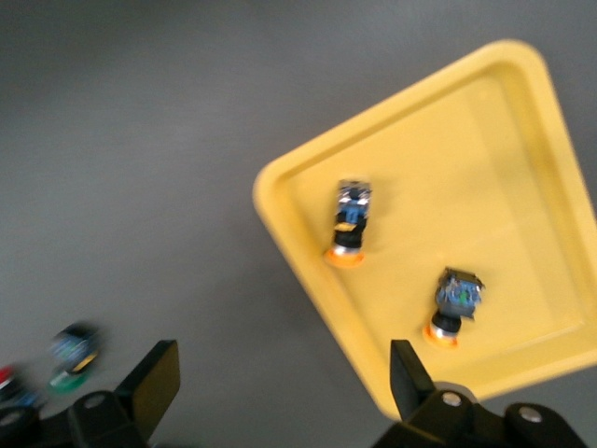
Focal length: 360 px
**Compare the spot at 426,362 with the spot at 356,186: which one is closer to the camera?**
The spot at 356,186

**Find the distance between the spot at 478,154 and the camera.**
13.2 inches

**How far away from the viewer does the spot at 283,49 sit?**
12.8 inches

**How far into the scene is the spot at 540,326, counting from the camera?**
15.4 inches

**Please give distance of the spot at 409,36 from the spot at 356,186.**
5.4 inches

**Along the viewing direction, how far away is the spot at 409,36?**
12.2 inches

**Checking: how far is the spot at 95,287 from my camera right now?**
17.2 inches

